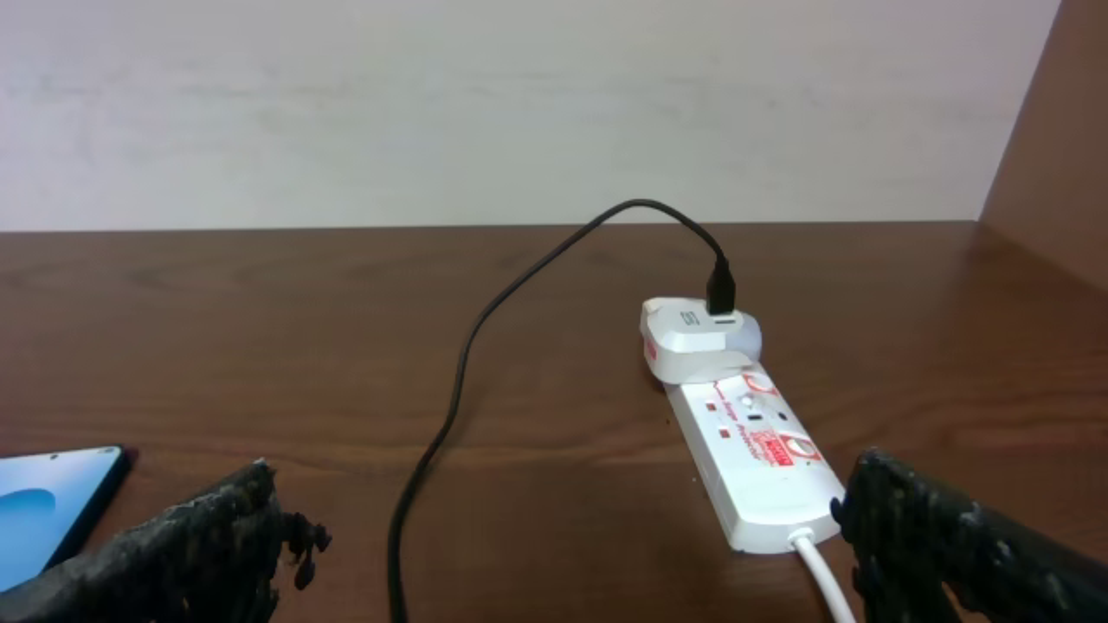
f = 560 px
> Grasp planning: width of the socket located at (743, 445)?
Approximately 6.6 cm
